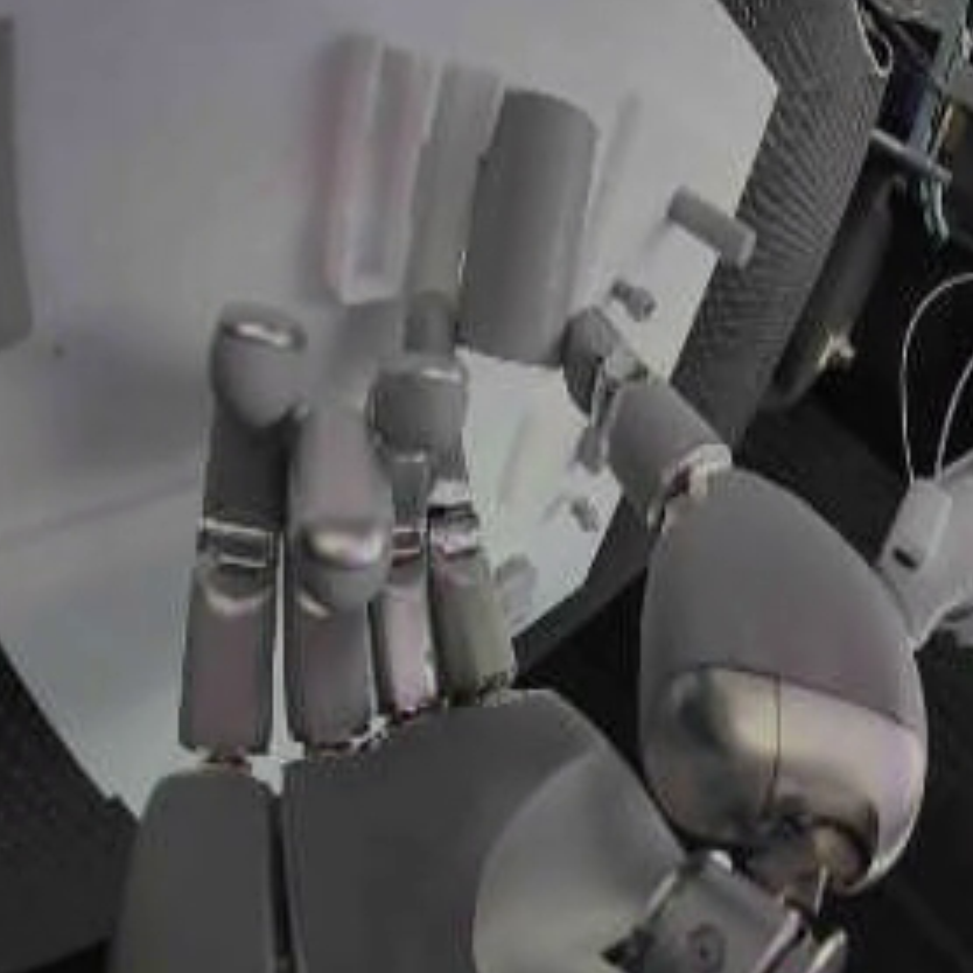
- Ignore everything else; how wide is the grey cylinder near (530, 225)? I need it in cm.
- approximately 3.0 centimetres
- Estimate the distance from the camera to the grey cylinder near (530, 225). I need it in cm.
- approximately 11.8 centimetres
